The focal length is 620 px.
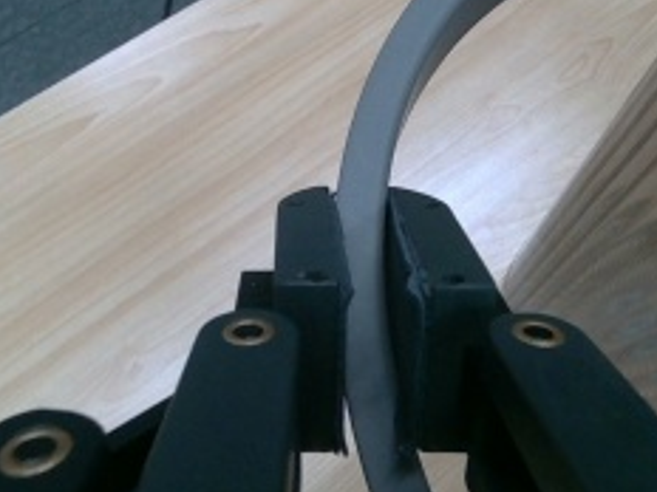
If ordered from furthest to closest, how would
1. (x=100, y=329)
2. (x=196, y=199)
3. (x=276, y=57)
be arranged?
1. (x=276, y=57)
2. (x=196, y=199)
3. (x=100, y=329)

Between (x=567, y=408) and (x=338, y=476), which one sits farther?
(x=338, y=476)

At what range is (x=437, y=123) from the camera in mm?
429

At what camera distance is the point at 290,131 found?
16.61 inches

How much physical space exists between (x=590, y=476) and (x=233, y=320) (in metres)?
0.045

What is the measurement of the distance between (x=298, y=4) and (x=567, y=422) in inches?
17.81

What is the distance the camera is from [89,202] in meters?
0.396

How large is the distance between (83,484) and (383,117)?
7.9cm

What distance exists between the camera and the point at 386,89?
4.52 inches

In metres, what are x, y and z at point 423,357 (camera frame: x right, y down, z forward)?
(0.013, 0.015, 0.084)

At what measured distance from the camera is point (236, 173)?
0.408 m

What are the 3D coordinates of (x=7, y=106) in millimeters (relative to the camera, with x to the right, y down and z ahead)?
(-607, -265, 1156)

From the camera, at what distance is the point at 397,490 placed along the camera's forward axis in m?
0.088

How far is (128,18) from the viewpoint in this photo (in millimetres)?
1248

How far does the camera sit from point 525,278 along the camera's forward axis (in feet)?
1.098

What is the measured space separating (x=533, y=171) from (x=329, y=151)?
13.8 centimetres

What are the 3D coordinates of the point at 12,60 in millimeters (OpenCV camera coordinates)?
(-616, -362, 1196)

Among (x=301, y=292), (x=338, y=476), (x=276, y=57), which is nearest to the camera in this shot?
(x=301, y=292)

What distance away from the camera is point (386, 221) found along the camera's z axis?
4.23 inches

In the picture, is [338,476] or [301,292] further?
[338,476]

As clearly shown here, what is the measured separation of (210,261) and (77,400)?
11.1 cm

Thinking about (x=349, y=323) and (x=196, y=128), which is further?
(x=196, y=128)

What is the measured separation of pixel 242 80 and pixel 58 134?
130 millimetres
